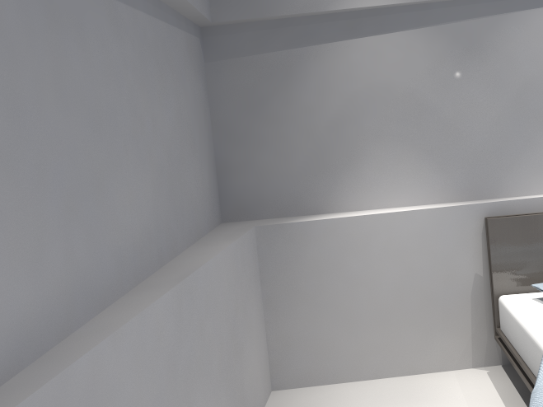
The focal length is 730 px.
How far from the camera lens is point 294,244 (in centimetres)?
388

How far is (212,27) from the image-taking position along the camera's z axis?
4063mm

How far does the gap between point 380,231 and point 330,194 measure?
15.1 inches

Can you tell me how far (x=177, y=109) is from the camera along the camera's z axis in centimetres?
335

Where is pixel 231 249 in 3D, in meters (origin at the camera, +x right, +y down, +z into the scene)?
(-0.18, 0.21, 3.30)

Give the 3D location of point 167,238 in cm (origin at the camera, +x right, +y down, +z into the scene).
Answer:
(-42, 14, 299)

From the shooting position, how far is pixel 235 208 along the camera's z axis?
415cm

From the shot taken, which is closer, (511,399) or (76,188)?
(76,188)

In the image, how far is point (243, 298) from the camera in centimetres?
346

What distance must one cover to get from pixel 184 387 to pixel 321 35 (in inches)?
88.4

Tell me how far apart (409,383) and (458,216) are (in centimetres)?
92

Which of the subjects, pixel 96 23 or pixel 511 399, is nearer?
pixel 96 23

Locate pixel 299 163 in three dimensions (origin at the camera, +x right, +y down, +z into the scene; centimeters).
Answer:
(16, -22, 409)

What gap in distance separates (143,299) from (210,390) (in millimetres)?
646

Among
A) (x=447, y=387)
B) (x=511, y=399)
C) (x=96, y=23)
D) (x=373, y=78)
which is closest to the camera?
(x=96, y=23)

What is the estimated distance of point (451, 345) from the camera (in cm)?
394

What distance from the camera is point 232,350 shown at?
125 inches

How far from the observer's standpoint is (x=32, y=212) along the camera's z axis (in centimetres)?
179

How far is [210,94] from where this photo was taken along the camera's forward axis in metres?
4.10

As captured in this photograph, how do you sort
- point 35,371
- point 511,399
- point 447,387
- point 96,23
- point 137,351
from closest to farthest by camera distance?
point 35,371, point 137,351, point 96,23, point 511,399, point 447,387

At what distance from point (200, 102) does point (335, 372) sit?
162cm

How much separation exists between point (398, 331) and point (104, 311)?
2127 millimetres

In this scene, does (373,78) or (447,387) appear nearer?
(447,387)
